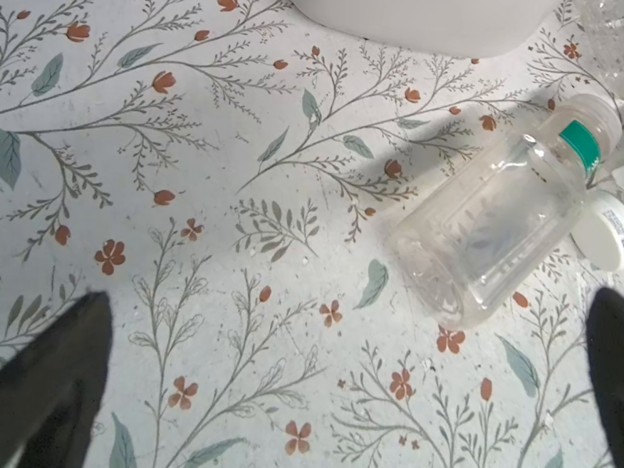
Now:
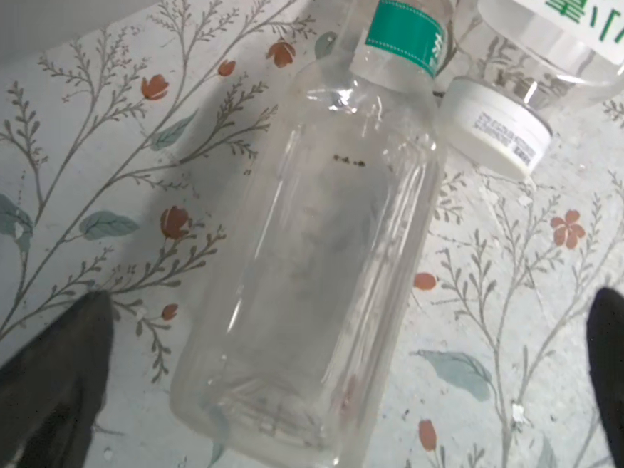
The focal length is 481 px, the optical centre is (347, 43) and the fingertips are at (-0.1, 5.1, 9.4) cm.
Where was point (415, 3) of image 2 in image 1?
[593, 134]
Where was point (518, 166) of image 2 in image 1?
[618, 253]
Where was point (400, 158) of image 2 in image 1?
[561, 198]
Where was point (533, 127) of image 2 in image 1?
out of view
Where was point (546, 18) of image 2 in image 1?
out of view
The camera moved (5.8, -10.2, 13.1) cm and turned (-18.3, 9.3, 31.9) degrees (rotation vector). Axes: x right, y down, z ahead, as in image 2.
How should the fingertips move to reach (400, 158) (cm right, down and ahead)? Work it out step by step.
In image 1: (561, 198)
Lens distortion: small
Without the rotation = (561, 198) rotated by (18.3, -9.3, -31.9) degrees = (479, -62)
Shift in y = -62 - 158 = -220 px
Pixels from centre = -62 - 43 = -105 px
Depth = (focal length × move down - pixels from centre × move ahead) / shift = (481 × (-10.2) - (-105) × 13.1) / (-220) = (-4906.2 - (-1375.5)) / (-220) = -3530.7 / (-220) = 16.0 cm
Right of the camera ≈ 1.8 cm
Down from the camera ≈ 3.6 cm
From the fingertips = (right, down, depth) - fingertips = (1.8, 3.6, 16.0) - (-0.1, 5.1, 9.4) = (1.9, -1.5, 6.6) cm
Between the fingers? no
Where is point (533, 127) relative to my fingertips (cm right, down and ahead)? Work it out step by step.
In image 1: out of view, so can't triangulate
Depth by eye ≈ 16.5 cm
Right of the camera ≈ 6.4 cm
Down from the camera ≈ 2.7 cm
From the fingertips = (right, down, depth) - fingertips = (6.4, 2.7, 16.5) - (-0.1, 5.1, 9.4) = (6.5, -2.4, 7.1) cm
Between the fingers? no
